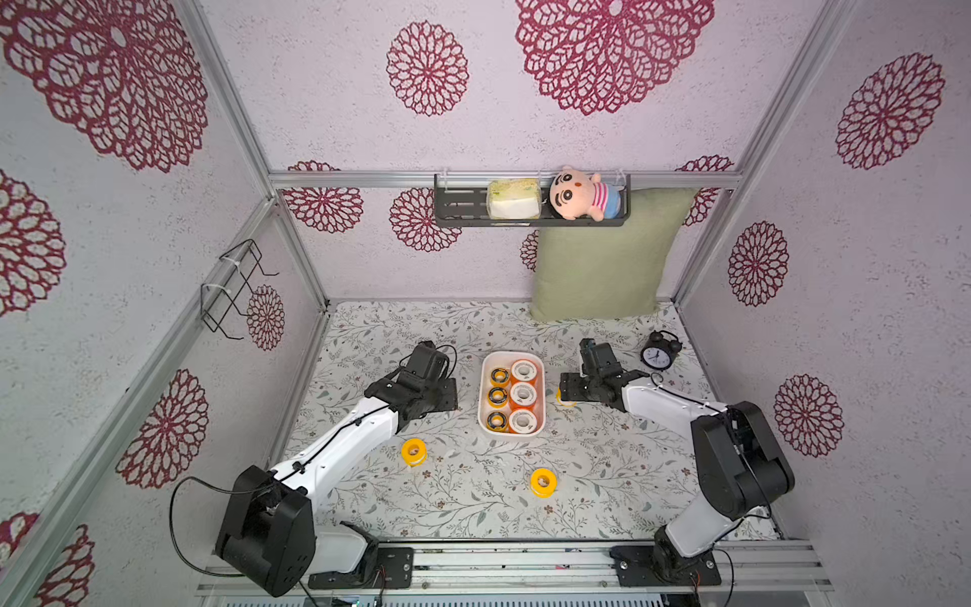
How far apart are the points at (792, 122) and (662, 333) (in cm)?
53.7
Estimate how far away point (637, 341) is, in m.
1.133
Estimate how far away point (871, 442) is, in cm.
66.6
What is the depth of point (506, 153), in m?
0.931
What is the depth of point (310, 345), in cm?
118.5
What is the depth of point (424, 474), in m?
0.879
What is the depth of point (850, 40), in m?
0.701
